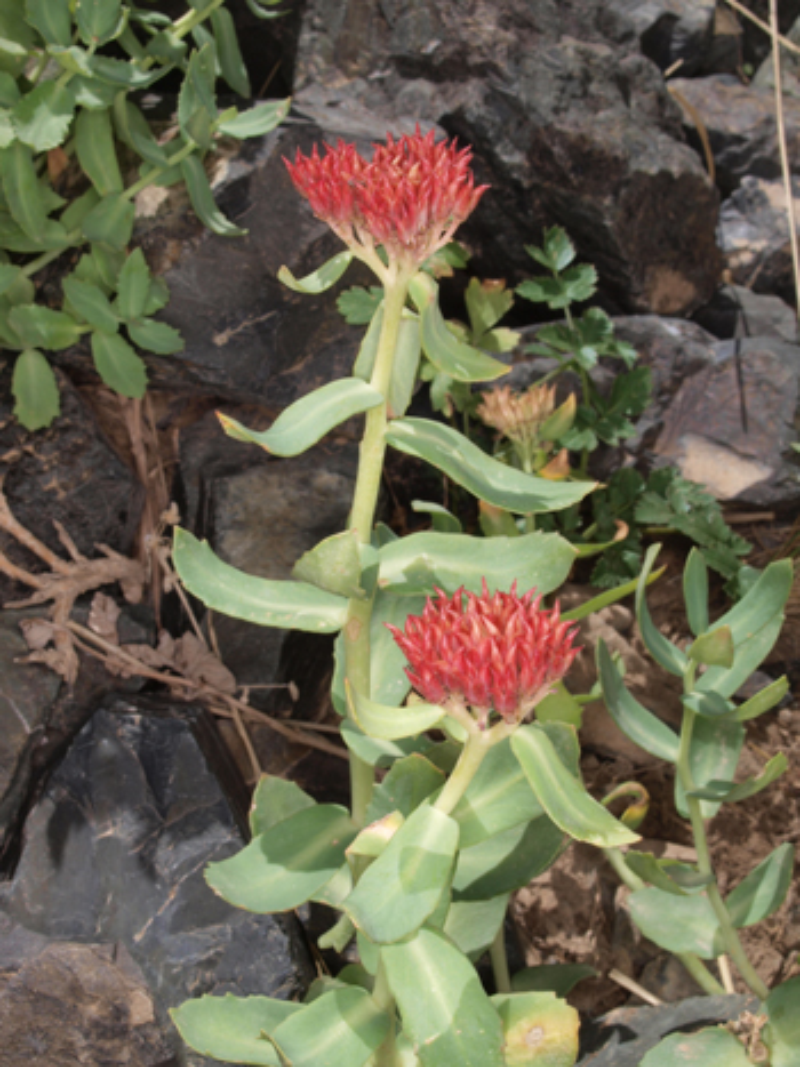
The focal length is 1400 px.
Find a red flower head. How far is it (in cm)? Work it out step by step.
Position in the image: (392, 195)
Edges: (296, 186), (478, 199)
Size in the image = √((478 − 296)² + (199 − 186)²) = 182 px
Real size ≈ 3.4 cm
Distance = focal length × real size ÷ size in the image = 1400 × 3.4 ÷ 182 = 26.2 cm
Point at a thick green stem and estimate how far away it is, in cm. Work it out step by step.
Position in the image: (366, 522)
Edges: (353, 819), (389, 279)
Size in the image = √((389 − 353)² + (819 − 279)²) = 541 px
Real size ≈ 10.6 cm
Distance = focal length × real size ÷ size in the image = 1400 × 10.6 ÷ 541 = 27.4 cm
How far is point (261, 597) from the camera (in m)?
0.273
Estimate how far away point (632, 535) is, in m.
0.404
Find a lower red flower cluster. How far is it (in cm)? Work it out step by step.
Position in the image: (488, 652)
Edges: (401, 647), (577, 654)
Size in the image = √((577 − 401)² + (654 − 647)²) = 176 px
Real size ≈ 3.0 cm
Distance = focal length × real size ÷ size in the image = 1400 × 3.0 ÷ 176 = 23.9 cm
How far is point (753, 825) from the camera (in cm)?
38.0
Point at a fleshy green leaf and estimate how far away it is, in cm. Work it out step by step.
Position in the image: (483, 469)
Edges: (389, 428), (570, 506)
Size in the image = √((570 − 389)² + (506 − 428)²) = 197 px
Real size ≈ 3.8 cm
Distance = focal length × real size ÷ size in the image = 1400 × 3.8 ÷ 197 = 27.0 cm
